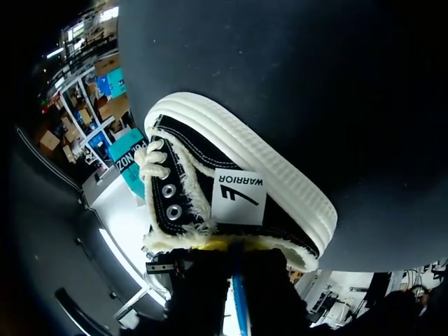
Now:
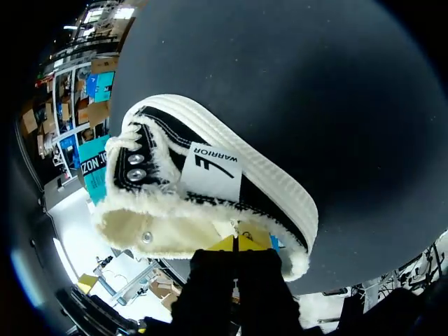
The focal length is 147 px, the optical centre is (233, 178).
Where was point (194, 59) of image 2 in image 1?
[194, 52]
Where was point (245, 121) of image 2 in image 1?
[265, 118]
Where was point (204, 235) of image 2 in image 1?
hidden
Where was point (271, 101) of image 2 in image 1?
[291, 97]
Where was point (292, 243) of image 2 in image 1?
[308, 248]
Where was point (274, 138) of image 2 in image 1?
[297, 138]
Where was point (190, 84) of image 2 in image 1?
[198, 79]
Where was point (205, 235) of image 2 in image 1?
hidden
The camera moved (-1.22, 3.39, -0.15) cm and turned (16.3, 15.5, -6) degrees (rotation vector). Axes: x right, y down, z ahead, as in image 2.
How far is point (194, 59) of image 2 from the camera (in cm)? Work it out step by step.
Match in image 1: (194, 52)
Lens distortion: too large to triangulate
Estimated depth ≈ 11.0 cm
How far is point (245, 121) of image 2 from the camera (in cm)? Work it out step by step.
Match in image 1: (265, 118)
Lens distortion: too large to triangulate
Estimated depth ≈ 11.4 cm
